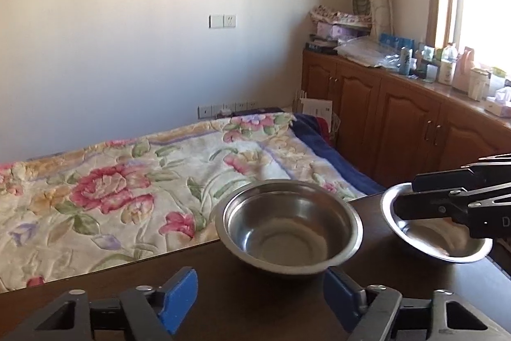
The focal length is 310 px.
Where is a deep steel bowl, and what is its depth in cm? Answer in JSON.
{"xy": [287, 228], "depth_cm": 31.3}
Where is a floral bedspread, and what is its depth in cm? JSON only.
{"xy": [111, 203], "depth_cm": 80.0}
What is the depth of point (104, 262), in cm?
62.7
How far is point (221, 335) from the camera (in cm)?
22.3
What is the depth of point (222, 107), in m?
1.987
